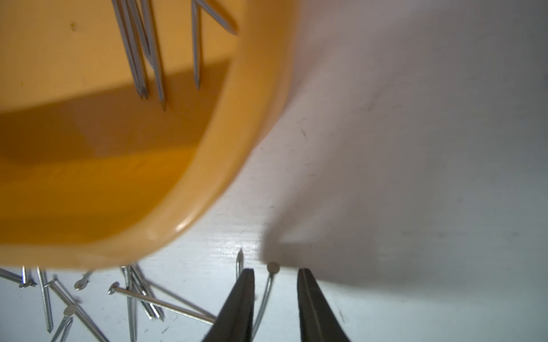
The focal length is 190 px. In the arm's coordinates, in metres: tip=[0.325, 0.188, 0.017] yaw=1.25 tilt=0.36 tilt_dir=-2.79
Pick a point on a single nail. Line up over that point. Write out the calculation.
Single nail: pixel (272, 268)
Going straight down, the gripper lands at: (279, 267)
Offset right in the image ≈ -0.004 m
Offset up in the image ≈ 0.000 m
Image right, in the arm's axes = (cos(yaw), sin(yaw)) = (cos(1.25), sin(1.25)) = (0.315, 0.949)
Image up, in the arm's axes = (-sin(yaw), cos(yaw)) = (-0.949, 0.315)
Move = offset right × image right + offset up × image up = -0.004 × (0.315, 0.949) + 0.000 × (-0.949, 0.315) = (-0.001, -0.004) m
Target = tip + move = (0.325, 0.188) + (-0.001, -0.004) = (0.324, 0.184) m
Distance to move = √((-0.001)² + (-0.004)²) = 0.004 m
Lined up to begin with (within 0.02 m)? 0.004 < 0.02, so yes
